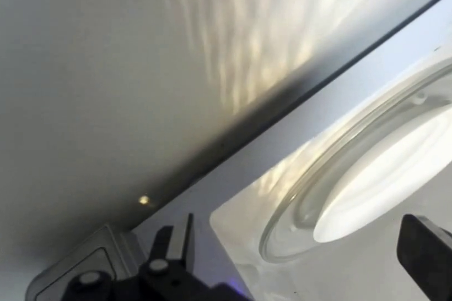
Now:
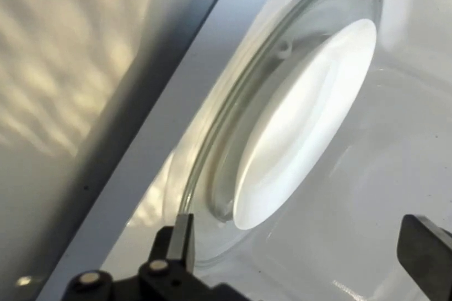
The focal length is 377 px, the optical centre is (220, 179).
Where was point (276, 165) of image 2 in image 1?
[357, 198]
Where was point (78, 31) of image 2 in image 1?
[294, 22]
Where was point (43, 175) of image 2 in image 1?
[209, 119]
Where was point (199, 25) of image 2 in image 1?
[360, 54]
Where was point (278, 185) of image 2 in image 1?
[351, 216]
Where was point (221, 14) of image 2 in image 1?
[391, 48]
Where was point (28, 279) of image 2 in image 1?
[146, 200]
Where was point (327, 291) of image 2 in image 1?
out of view
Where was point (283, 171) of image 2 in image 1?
[359, 206]
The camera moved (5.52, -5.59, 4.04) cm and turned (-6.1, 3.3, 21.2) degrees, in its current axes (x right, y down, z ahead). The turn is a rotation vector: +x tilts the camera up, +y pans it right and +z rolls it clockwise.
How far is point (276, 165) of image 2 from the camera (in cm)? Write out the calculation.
Match in image 1: (357, 198)
Lens distortion: small
Without the rotation = (357, 198) rotated by (6.1, -3.3, -21.2) degrees = (325, 112)
Shift in y = 112 - 165 = -53 px
Pixels from centre = 112 - 179 = -67 px
Depth = (focal length · move down - pixels from centre · move ahead) / shift = (377 · (-5.59) - (-67) · 4.04) / (-53) = (-2107.43 - (-270.68)) / (-53) = -1836.75 / (-53) = 34.7 cm
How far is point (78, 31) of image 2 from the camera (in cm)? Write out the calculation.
Match in image 1: (294, 22)
Lens distortion: small
Without the rotation = (294, 22) rotated by (6.1, -3.3, -21.2) degrees = (203, -39)
Shift in x = 203 - 78 = 125 px
Pixels from centre = 203 - 220 = -17 px
Depth = (focal length · move right - pixels from centre · move ahead) / shift = (377 · 5.52 - (-17) · 4.04) / 125 = (2081.04 - (-68.68)) / 125 = 2149.72 / 125 = 17.2 cm
